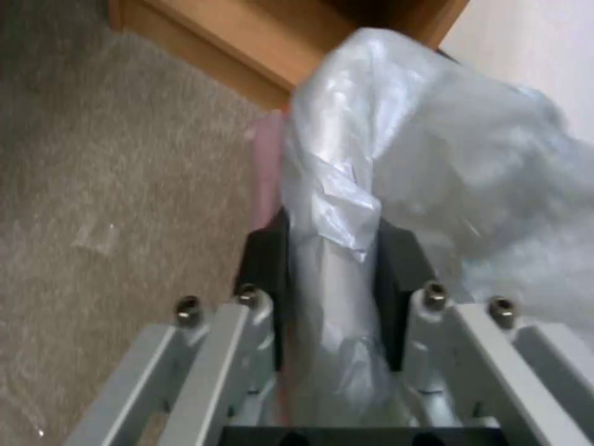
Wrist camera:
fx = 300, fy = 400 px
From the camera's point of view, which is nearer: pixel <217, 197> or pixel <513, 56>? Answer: Pixel <217, 197>
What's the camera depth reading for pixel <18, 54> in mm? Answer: 363 millimetres
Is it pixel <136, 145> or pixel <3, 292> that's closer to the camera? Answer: Pixel <3, 292>
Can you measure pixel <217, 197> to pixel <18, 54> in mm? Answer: 266 millimetres
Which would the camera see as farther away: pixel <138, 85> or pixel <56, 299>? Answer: Pixel <138, 85>
